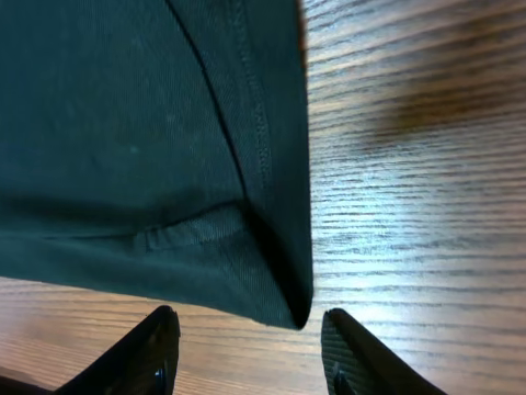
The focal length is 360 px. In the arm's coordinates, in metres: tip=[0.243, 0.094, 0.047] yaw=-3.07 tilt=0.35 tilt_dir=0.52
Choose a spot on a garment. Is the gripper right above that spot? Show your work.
Garment: pixel (104, 116)
Where the gripper would land: (295, 209)
Gap right in the image: about -0.084 m
Gap up in the image: about 0.027 m
Image right, in the arm's axes = (cos(yaw), sin(yaw)) = (cos(-3.07), sin(-3.07)) = (-0.997, -0.072)
Image up, in the arm's axes = (-sin(yaw), cos(yaw)) = (0.072, -0.997)
Move = gap right * image right + gap up * image up = -0.084 * (-0.997, -0.072) + 0.027 * (0.072, -0.997) = (0.086, -0.021) m
Target = tip + move = (0.243, 0.094) + (0.086, -0.021) = (0.329, 0.073) m
Length of the move = sqrt(0.086^2 + (-0.021)^2) = 0.089 m
Lined up (within 0.02 m)? 0.089 >= 0.02, so no
